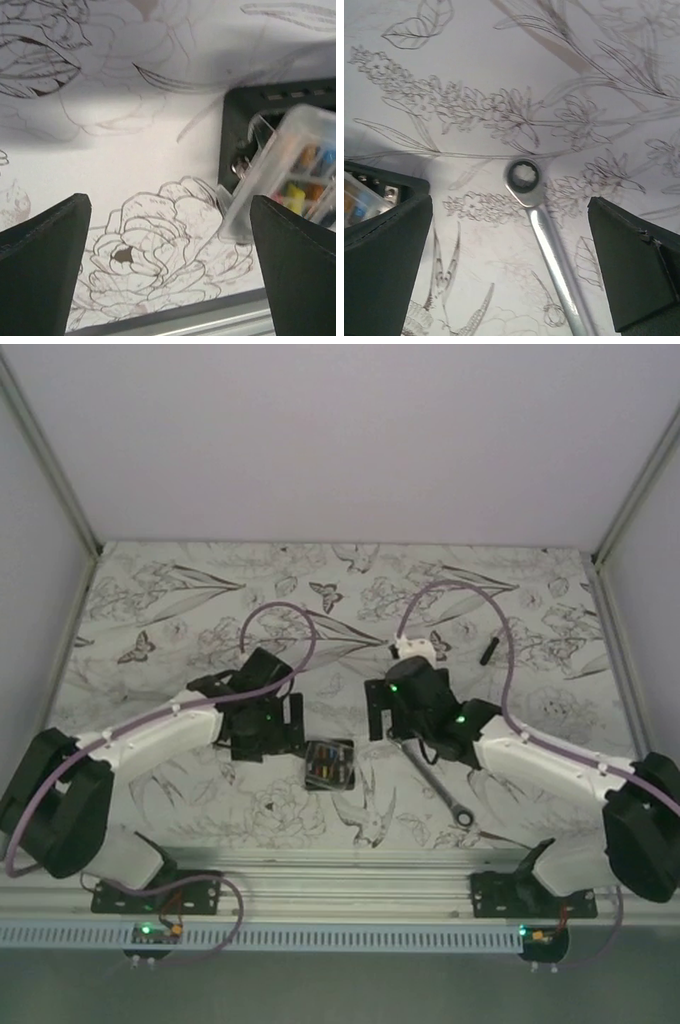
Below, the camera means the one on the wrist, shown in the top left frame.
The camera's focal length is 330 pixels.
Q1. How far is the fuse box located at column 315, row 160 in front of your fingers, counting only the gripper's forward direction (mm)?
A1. About 19 mm.

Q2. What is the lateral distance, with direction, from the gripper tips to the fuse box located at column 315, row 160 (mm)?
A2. Right by 75 mm.

